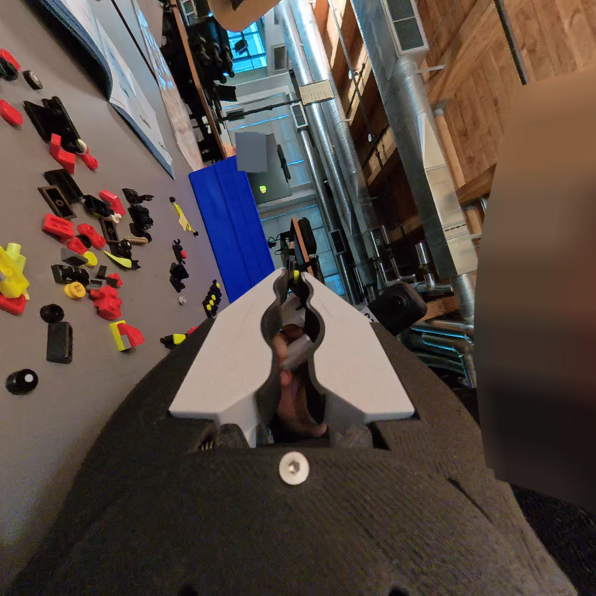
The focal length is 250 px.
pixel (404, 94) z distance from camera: 256 centimetres
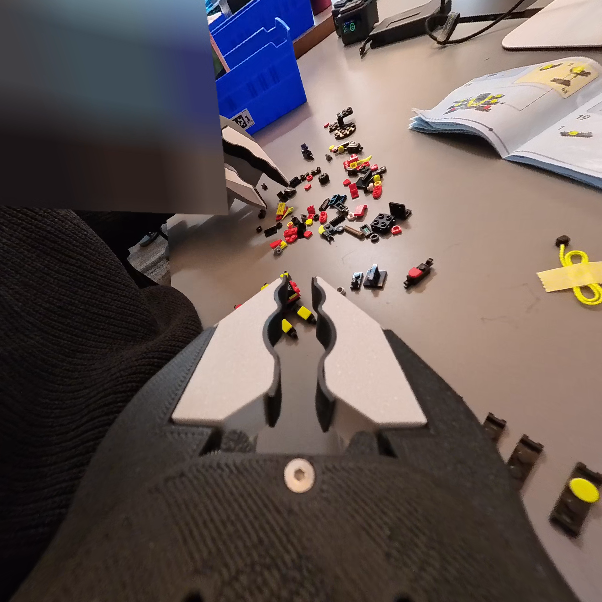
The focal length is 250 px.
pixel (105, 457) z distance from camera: 6 centimetres
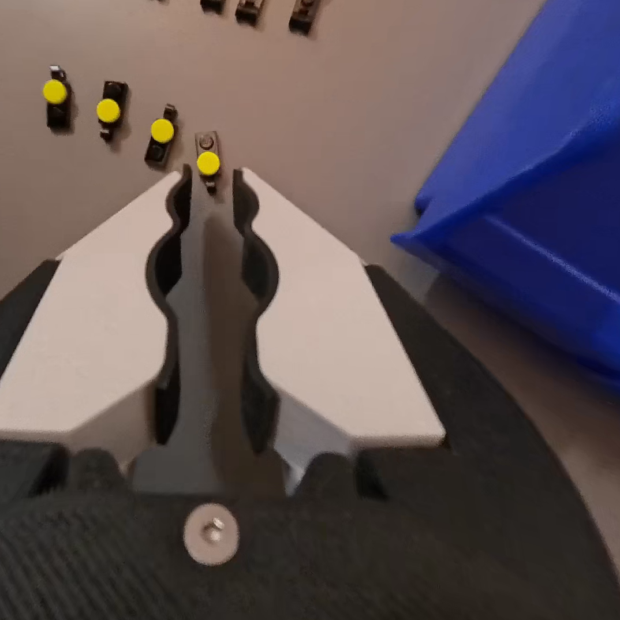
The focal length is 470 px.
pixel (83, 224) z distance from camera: 15 centimetres
